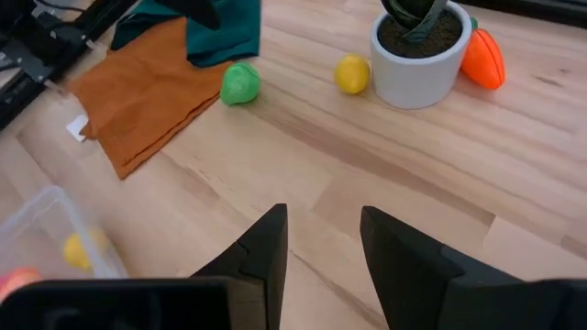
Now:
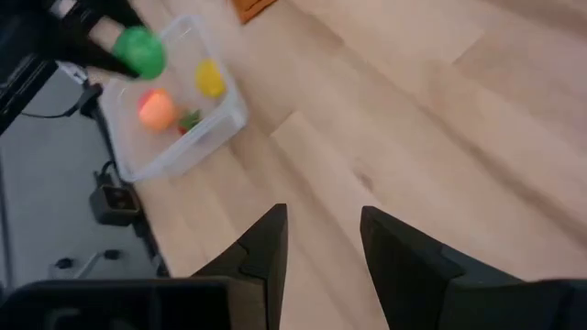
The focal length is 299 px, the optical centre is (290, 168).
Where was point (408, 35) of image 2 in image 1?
[272, 184]
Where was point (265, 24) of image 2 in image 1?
[143, 178]
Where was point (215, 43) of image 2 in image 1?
[93, 201]
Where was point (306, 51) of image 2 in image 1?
[185, 205]
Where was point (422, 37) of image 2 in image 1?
[284, 186]
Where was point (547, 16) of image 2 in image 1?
[371, 164]
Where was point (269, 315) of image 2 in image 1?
on the gripper
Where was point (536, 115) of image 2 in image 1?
hidden
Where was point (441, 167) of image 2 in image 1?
[319, 314]
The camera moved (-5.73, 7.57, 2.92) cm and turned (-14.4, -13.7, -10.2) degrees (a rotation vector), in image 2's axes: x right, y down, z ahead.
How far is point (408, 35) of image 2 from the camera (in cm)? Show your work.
In image 1: (272, 184)
Lens distortion: small
Without the rotation = (272, 184) rotated by (14.4, 13.7, 10.2) degrees = (349, 111)
Parallax in y = 111 - 35 = 76 px
Pixels from centre = 111 - 168 = -57 px
Depth = (focal length * move down - pixels from centre * move ahead) / parallax = (299 * 7.57 - (-57) * 2.92) / 76 = (2263.43 - (-166.44)) / 76 = 2429.87 / 76 = 32.0 cm
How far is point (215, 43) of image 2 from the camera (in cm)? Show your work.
In image 1: (93, 201)
Lens distortion: small
Without the rotation = (93, 201) rotated by (14.4, 13.7, 10.2) degrees = (185, 100)
Parallax in y = 100 - 43 = 57 px
Pixels from centre = 100 - 168 = -68 px
Depth = (focal length * move down - pixels from centre * move ahead) / parallax = (299 * 7.57 - (-68) * 2.92) / 57 = (2263.43 - (-198.56)) / 57 = 2461.99 / 57 = 43.2 cm
